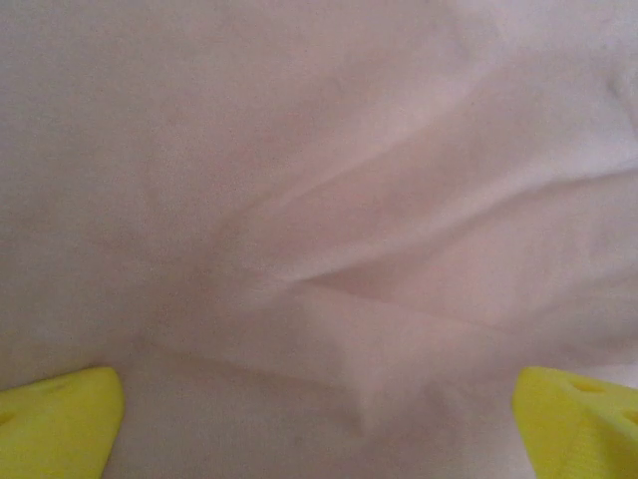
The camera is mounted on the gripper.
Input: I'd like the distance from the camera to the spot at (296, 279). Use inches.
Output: ~4.8 in.
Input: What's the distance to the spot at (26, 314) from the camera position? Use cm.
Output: ~8.5 cm.
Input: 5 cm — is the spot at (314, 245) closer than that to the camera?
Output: No.
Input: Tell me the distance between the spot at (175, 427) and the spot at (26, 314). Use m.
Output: ~0.046 m.
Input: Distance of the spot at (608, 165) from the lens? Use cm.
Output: ~23.5 cm.
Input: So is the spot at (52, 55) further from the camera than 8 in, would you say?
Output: No.
